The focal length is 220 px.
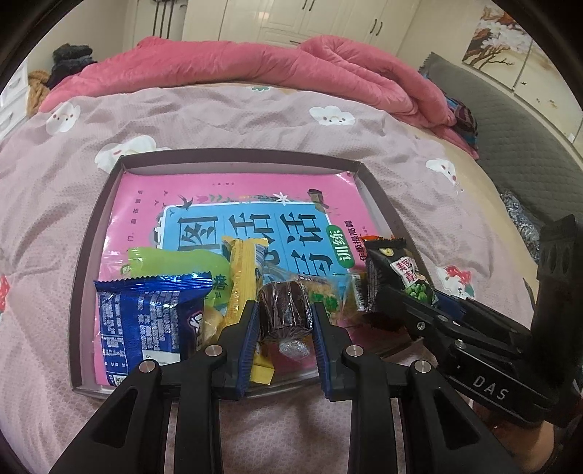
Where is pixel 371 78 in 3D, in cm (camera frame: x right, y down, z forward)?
(32.3, -65.3, 62.6)

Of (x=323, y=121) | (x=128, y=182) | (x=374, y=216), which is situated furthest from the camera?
(x=323, y=121)

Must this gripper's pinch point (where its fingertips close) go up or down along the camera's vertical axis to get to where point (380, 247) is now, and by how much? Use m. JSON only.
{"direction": "up", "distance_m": 0.036}

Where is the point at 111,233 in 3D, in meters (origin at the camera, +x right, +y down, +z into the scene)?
(-0.161, -0.015, 0.160)

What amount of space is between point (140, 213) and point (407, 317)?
23.6 centimetres

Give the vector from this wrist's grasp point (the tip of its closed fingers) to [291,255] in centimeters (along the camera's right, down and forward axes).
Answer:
(0.4, -3.0, 7.0)

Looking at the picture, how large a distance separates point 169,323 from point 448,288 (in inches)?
11.63

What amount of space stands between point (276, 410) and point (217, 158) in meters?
0.245

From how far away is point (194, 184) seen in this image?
0.219m

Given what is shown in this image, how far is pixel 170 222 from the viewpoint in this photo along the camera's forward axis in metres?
0.188

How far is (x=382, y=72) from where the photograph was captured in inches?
24.92

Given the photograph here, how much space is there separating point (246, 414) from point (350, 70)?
996 mm

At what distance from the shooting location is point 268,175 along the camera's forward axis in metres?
0.254

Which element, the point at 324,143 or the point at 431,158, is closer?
the point at 324,143

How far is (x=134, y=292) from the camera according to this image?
94 millimetres

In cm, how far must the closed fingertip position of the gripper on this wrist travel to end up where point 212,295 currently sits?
4.8

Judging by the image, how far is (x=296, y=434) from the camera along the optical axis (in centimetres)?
11.9

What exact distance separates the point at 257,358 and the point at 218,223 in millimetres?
127

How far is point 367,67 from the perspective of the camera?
633mm

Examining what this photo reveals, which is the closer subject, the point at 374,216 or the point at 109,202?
the point at 109,202

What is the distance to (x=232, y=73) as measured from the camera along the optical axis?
18.12 inches

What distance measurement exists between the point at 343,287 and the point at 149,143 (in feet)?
0.978

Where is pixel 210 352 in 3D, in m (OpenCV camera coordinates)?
(-0.029, 0.039, 0.076)

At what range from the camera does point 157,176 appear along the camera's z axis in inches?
8.25

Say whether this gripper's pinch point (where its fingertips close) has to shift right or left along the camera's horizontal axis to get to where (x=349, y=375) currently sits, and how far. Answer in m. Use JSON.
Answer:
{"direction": "right", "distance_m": 0.022}

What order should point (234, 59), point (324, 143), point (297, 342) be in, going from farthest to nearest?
1. point (234, 59)
2. point (324, 143)
3. point (297, 342)

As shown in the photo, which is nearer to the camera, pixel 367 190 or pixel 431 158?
pixel 367 190
